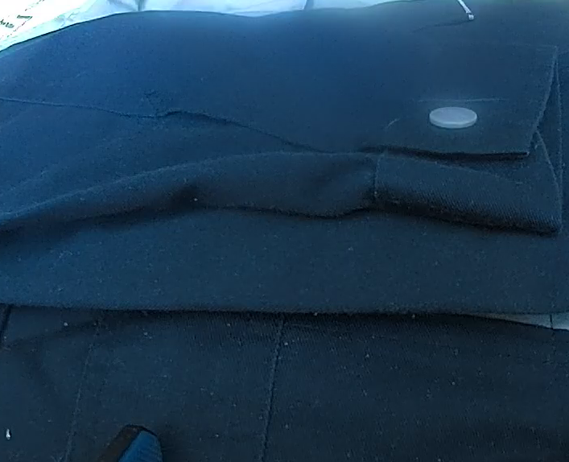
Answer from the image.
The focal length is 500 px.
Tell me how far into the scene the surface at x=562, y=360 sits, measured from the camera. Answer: About 4.2in
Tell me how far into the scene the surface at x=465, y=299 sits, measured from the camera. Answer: About 4.4in
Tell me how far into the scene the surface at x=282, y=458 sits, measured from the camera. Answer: About 4.1in
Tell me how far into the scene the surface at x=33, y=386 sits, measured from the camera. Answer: About 5.1in
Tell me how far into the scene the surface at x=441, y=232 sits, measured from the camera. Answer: About 5.0in
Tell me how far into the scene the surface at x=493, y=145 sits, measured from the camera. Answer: About 5.5in
